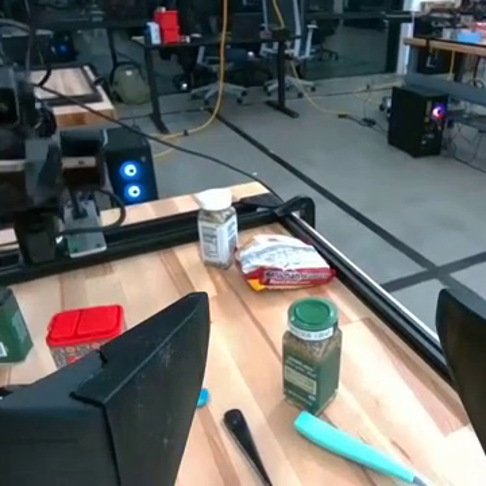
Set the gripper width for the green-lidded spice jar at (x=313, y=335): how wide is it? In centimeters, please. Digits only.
5.3
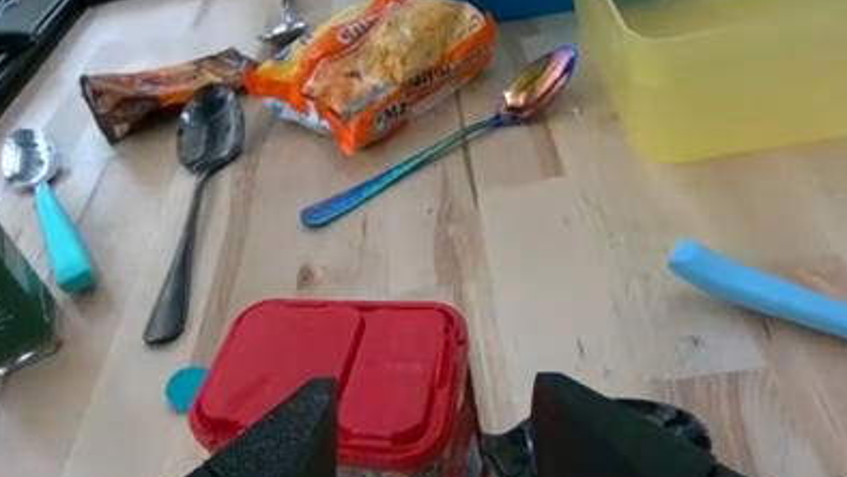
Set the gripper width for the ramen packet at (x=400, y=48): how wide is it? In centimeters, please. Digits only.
7.6
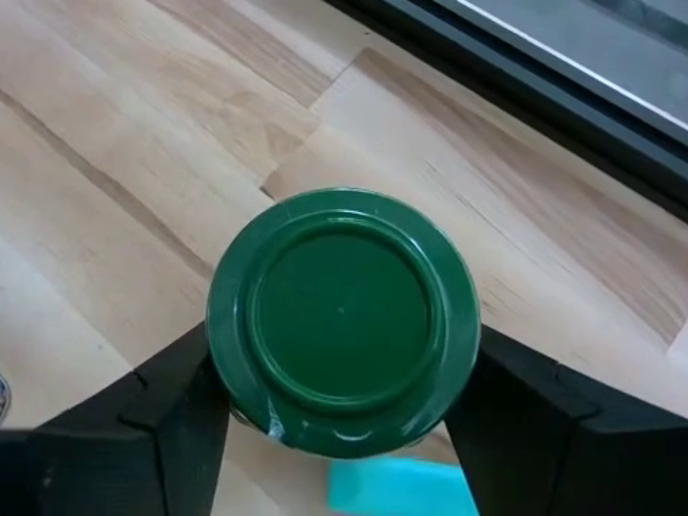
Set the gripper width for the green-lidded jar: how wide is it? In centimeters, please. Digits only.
4.4
